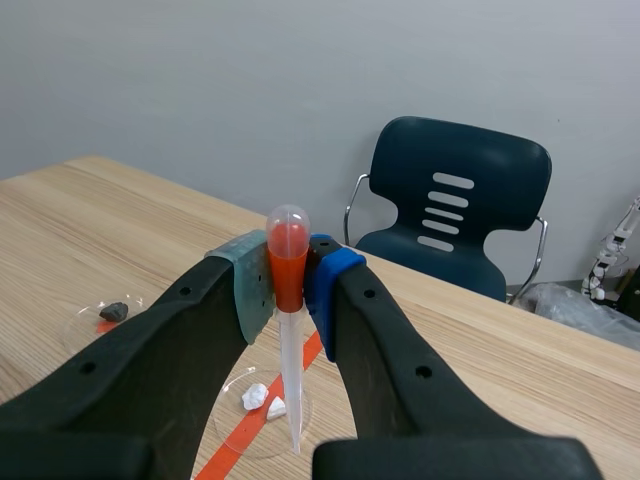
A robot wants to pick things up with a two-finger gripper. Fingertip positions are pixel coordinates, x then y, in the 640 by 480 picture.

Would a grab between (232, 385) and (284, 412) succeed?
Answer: No

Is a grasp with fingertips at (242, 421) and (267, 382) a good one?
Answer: Yes

